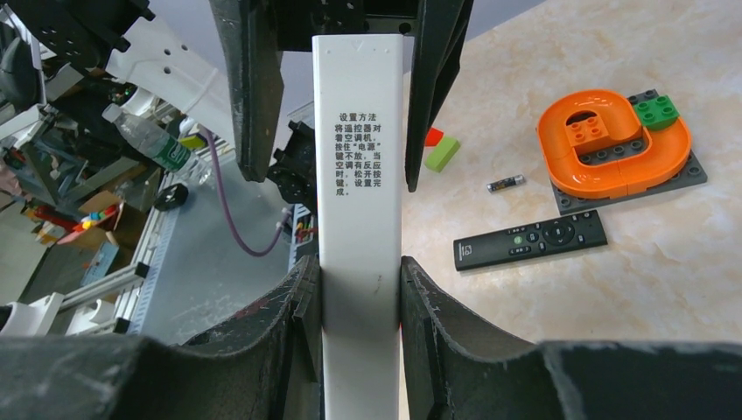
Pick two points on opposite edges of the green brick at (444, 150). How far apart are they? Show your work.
Physical size ~ 5.6 cm
Endpoints: (429, 169), (454, 138)
Size in pixels = sqrt((454 - 429)**2 + (169 - 138)**2) = 40 px
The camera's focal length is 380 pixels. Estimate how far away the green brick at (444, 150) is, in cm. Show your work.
Depth = focal length * physical size / size in pixels = 380 * 5.6 / 40 = 53.2 cm
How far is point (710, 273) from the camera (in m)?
0.314
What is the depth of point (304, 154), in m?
0.479
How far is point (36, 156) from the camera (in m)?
3.282
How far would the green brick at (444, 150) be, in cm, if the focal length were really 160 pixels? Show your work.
Depth = focal length * physical size / size in pixels = 160 * 5.6 / 40 = 22.4 cm
